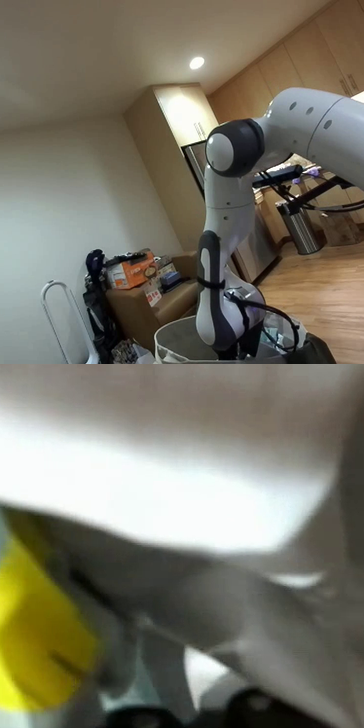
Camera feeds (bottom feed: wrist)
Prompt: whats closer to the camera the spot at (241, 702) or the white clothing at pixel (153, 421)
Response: The white clothing at pixel (153, 421), I think.

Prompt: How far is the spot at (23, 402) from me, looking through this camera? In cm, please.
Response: Roughly 8.7 centimeters from the viewpoint.

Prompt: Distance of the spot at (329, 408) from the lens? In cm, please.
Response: 9.5 centimeters from the camera.

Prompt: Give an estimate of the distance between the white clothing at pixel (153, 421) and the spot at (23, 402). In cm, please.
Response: That's roughly 1.5 centimeters.

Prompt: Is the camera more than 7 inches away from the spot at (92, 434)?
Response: No.

